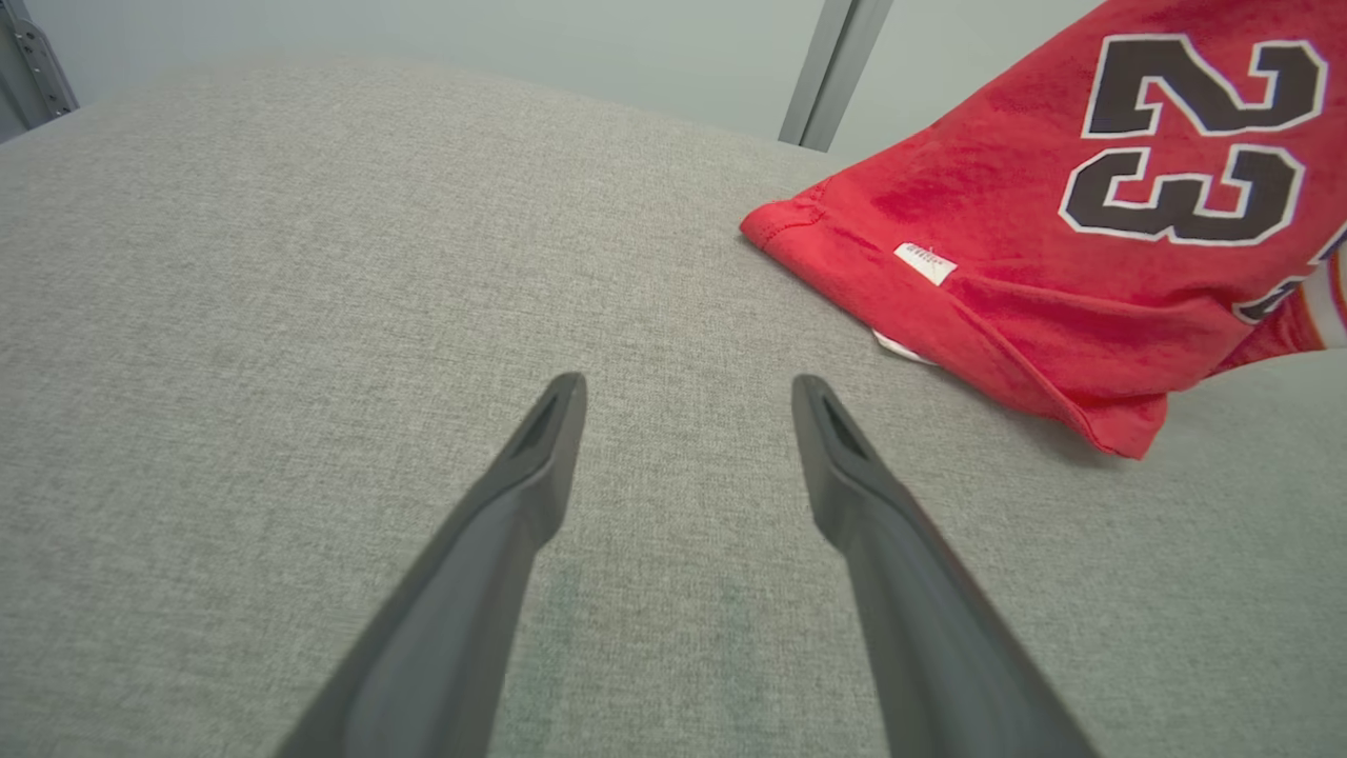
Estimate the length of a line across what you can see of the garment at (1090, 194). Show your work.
True span ≈ 16.0 cm
Edge pixels: (1014, 65), (1200, 379)
Apparent span = √((1200 − 1014)² + (379 − 65)²) = 365 px
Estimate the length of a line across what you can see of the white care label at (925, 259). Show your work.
True span ≈ 2.6 cm
Edge pixels: (903, 243), (947, 275)
Apparent span = √((947 − 903)² + (275 − 243)²) = 54 px
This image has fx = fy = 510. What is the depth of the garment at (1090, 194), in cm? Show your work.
Distance from the camera = focal length × true span / apparent span = 510 × 16.0 / 365 = 22.4 cm
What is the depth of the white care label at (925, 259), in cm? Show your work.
Distance from the camera = focal length × true span / apparent span = 510 × 2.6 / 54 = 24.6 cm
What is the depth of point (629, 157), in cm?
31.4
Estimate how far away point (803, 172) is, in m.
0.362
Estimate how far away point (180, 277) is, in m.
0.176
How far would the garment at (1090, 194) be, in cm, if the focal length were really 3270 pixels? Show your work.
Distance from the camera = focal length × true span / apparent span = 3270 × 16.0 / 365 = 143.3 cm
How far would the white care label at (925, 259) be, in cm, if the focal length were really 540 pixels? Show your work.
Distance from the camera = focal length × true span / apparent span = 540 × 2.6 / 54 = 26.0 cm
